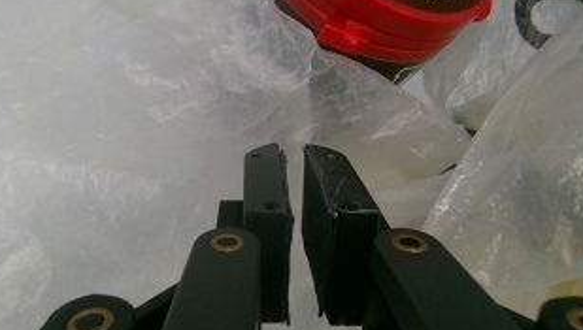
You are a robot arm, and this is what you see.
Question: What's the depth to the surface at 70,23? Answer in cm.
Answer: 14.6 cm

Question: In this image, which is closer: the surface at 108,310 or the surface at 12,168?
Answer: the surface at 108,310

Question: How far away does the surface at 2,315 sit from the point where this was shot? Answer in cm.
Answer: 10.4 cm

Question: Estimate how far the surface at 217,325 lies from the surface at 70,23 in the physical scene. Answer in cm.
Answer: 14.0 cm

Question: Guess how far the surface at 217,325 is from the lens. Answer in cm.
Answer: 5.3 cm

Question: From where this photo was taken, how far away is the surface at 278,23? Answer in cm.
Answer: 11.2 cm

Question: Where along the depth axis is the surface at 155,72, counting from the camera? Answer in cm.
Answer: 13.0 cm

